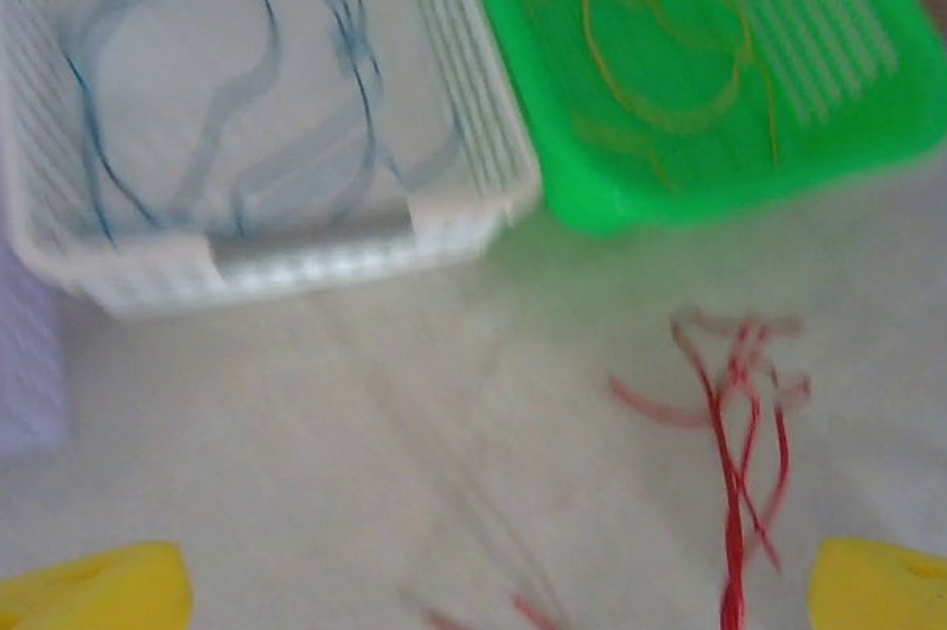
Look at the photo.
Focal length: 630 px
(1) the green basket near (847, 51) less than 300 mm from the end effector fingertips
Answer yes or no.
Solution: No.
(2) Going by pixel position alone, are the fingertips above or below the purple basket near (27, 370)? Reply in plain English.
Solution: The fingertips appear below the purple basket near (27, 370) in the 2D image.
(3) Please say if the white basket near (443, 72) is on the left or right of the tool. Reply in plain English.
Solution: Horizontally, the white basket near (443, 72) is offset from the gripper to the left.
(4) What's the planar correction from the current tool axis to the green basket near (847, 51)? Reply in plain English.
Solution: The alignment correction needed for the green basket near (847, 51) in the gripper's frame is 225 mm right and 63 mm up.
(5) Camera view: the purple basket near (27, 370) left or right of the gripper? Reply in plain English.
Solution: Relative to the gripper, the purple basket near (27, 370) is on the left.
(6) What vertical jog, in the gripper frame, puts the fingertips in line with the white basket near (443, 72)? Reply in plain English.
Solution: The up/down offset of the white basket near (443, 72) from the tool axis, in the gripper frame, is 51 mm up.
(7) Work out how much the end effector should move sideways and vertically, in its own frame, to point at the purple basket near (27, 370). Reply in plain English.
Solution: In the gripper frame, pointing the fingers straight at the purple basket near (27, 370) calls for a shift of 176 mm left and 42 mm down.
